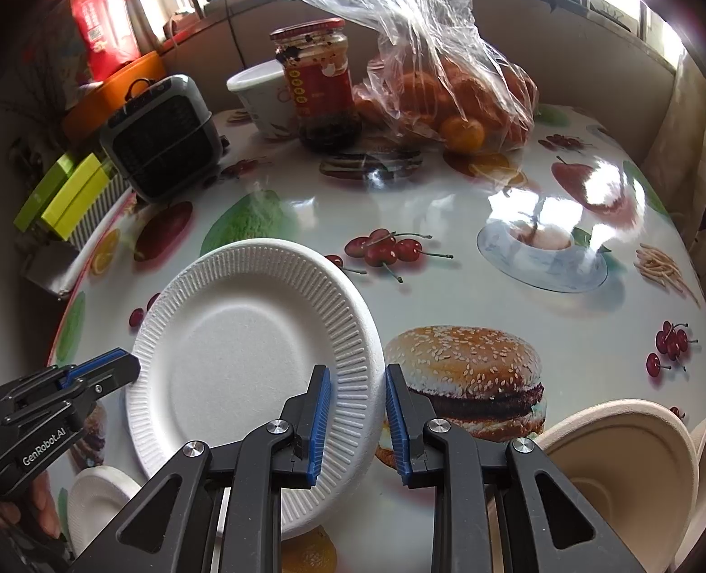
In terms of distance to the camera, between the spot at pixel (186, 387) and the spot at pixel (492, 459) the larger belongs to the spot at pixel (186, 387).
In terms of distance to the camera, between the spot at pixel (365, 157) and the spot at pixel (175, 439) the larger belongs to the spot at pixel (365, 157).
In terms of distance to the camera, between the spot at pixel (560, 220) and the spot at pixel (362, 63) the larger belongs to the spot at pixel (362, 63).
The actual distance between the spot at pixel (560, 220) and the spot at pixel (362, 63) is close to 31.9 centimetres.
The spot at pixel (403, 244) has a depth from the camera of 17.7 centimetres.
The distance of the spot at pixel (492, 459) from the spot at pixel (186, 387) is about 16.5 centimetres.
The spot at pixel (175, 439) and the spot at pixel (403, 244) sit about 19.0 centimetres from each other.
